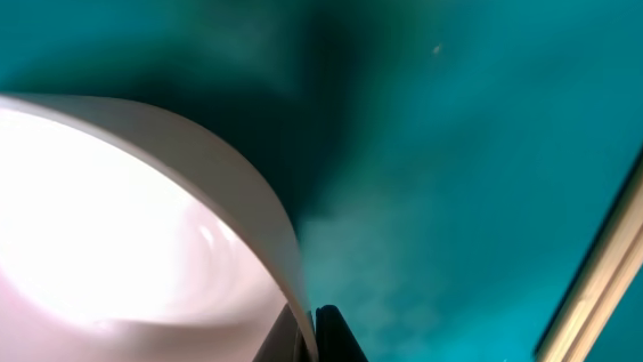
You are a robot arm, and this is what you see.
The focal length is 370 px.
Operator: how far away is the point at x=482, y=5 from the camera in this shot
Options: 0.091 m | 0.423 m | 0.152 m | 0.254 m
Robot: 0.091 m
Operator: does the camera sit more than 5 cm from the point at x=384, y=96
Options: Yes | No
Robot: Yes
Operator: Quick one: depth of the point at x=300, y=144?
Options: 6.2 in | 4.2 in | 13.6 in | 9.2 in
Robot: 4.2 in
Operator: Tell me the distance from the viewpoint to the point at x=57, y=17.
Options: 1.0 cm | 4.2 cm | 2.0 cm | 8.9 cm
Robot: 8.9 cm
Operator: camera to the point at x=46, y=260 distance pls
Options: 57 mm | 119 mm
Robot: 119 mm
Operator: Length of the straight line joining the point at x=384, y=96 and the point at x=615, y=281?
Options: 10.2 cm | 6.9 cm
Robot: 10.2 cm
